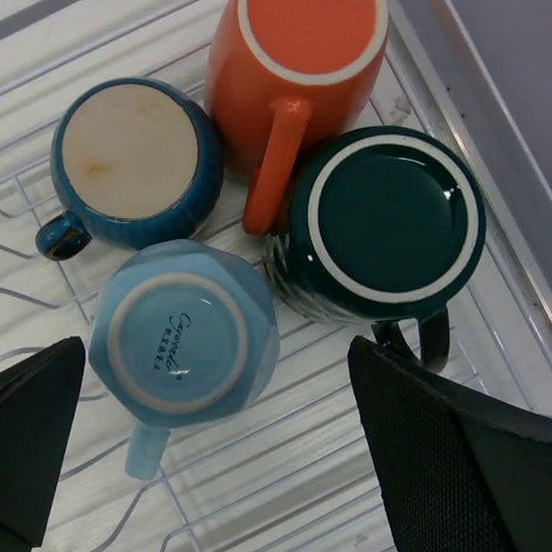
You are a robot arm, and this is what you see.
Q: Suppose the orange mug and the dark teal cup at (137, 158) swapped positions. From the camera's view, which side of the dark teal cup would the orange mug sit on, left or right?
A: left
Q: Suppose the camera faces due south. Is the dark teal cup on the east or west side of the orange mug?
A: east
